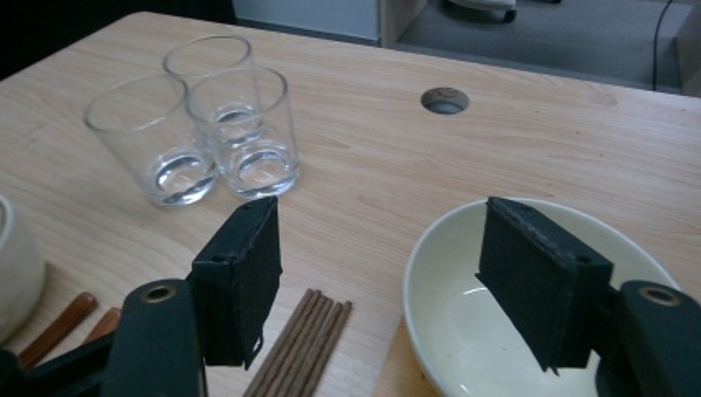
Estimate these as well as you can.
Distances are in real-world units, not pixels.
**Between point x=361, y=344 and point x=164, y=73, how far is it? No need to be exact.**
approx. 25 cm

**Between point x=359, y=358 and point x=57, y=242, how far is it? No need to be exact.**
approx. 26 cm

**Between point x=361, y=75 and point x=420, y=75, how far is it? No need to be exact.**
approx. 7 cm

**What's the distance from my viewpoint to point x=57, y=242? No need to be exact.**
approx. 29 cm

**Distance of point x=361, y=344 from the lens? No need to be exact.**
approx. 22 cm

